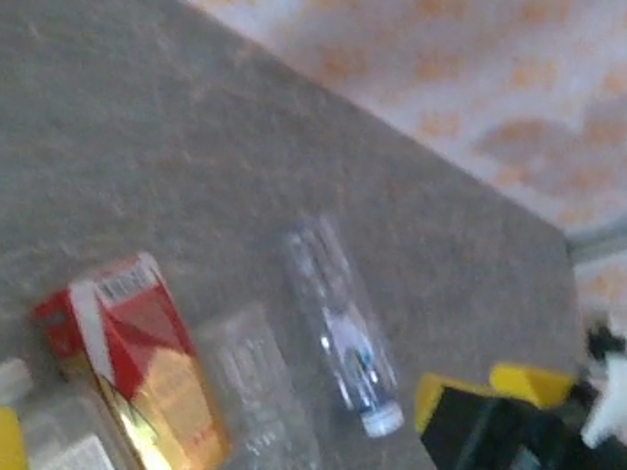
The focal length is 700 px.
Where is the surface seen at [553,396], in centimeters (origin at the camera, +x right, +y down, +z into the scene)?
(16.7, 11.1, 48.4)

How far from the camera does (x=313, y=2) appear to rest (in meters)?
0.606

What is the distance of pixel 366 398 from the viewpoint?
0.563m

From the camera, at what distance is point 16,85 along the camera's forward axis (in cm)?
47.8

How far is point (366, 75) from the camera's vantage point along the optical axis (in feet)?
2.262

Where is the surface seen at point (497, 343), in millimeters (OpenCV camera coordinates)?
(202, 118, 767)

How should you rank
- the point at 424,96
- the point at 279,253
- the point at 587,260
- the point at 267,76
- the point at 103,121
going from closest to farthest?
the point at 103,121
the point at 279,253
the point at 267,76
the point at 424,96
the point at 587,260

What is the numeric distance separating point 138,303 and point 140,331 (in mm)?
16

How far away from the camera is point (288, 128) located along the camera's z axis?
64.6 cm

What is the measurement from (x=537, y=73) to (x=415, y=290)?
249mm

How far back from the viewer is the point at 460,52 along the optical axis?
0.651 m

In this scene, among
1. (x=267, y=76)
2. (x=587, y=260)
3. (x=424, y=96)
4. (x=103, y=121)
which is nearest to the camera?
(x=103, y=121)

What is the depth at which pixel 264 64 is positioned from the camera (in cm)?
64.9

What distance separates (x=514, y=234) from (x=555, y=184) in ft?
0.264

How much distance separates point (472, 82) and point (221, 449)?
0.438 m

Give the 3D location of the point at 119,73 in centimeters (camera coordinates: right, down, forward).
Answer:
(-15.0, -12.6, 53.7)

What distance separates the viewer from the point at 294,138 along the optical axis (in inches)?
25.51

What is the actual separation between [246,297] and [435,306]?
237 mm

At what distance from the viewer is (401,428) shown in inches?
24.78

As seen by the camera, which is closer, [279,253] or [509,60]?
[279,253]

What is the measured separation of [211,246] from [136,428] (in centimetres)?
17.1

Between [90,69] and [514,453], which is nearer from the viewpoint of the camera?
[514,453]

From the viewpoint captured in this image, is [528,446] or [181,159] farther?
[181,159]
